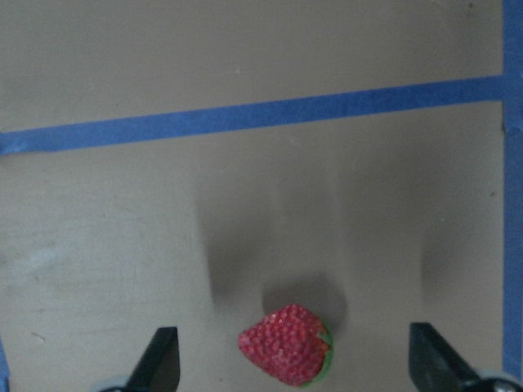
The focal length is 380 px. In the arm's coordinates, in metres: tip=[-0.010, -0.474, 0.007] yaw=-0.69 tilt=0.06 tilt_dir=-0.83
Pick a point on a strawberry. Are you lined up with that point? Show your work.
Strawberry: at (286, 356)
Spot straight below the gripper: (291, 333)
Offset right in the picture ≈ -0.004 m
Offset up in the picture ≈ -0.003 m
Picture right, in the arm's axes = (cos(yaw), sin(yaw)) = (cos(-0.69), sin(-0.69)) = (0.771, -0.637)
Picture up, in the arm's axes = (-sin(yaw), cos(yaw)) = (0.637, 0.771)
Move = offset right · picture right + offset up · picture up = -0.004 · (0.771, -0.637) + (-0.003) · (0.637, 0.771) = (-0.005, 0.000) m
Target = tip + move = (-0.010, -0.474) + (-0.005, 0.000) = (-0.015, -0.474) m
Length of the move = √((-0.005)² + 0.000²) = 0.005 m
Lined up (within 0.02 m)? 0.005 < 0.02, so yes
